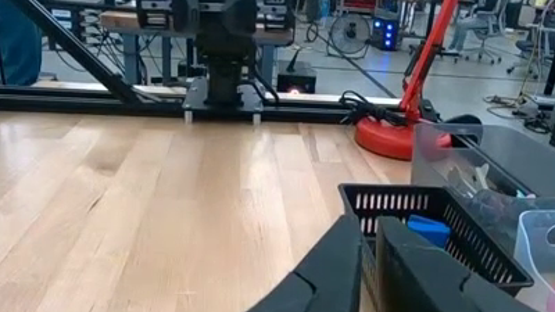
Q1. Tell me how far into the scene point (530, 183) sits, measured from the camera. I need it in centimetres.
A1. The depth is 49.3 centimetres.

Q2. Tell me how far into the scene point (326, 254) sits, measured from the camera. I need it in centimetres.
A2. The depth is 8.1 centimetres.

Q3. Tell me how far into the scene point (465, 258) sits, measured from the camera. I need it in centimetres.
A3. The depth is 37.4 centimetres.

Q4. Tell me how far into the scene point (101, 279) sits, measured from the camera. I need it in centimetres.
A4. The depth is 37.0 centimetres.

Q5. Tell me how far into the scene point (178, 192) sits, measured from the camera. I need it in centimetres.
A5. The depth is 51.2 centimetres.

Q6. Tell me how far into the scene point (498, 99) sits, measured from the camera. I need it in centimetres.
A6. The depth is 448.2 centimetres.

